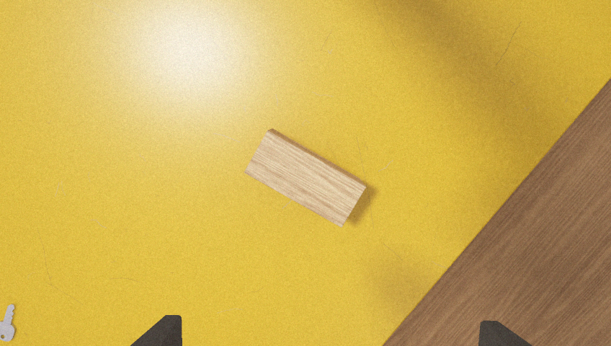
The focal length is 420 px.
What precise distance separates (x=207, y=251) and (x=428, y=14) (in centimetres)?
28.5

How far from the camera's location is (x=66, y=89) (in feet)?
1.21

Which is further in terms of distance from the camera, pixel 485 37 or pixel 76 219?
pixel 76 219

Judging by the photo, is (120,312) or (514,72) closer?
(514,72)

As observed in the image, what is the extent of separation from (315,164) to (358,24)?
130 mm

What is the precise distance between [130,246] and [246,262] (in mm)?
108

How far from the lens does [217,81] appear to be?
1.204ft

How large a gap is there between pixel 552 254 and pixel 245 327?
916mm

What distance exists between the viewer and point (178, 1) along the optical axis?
0.36m

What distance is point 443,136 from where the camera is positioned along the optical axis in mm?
372

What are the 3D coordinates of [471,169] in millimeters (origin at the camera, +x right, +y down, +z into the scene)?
(148, -3, 375)

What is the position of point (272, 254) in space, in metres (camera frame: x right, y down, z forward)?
(-0.030, 0.075, 0.388)

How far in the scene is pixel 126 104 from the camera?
370mm

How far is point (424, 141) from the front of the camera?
37.2 centimetres

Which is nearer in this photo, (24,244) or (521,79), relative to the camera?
(521,79)

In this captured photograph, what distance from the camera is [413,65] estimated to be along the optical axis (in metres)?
0.36

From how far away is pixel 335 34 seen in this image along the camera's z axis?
361 mm
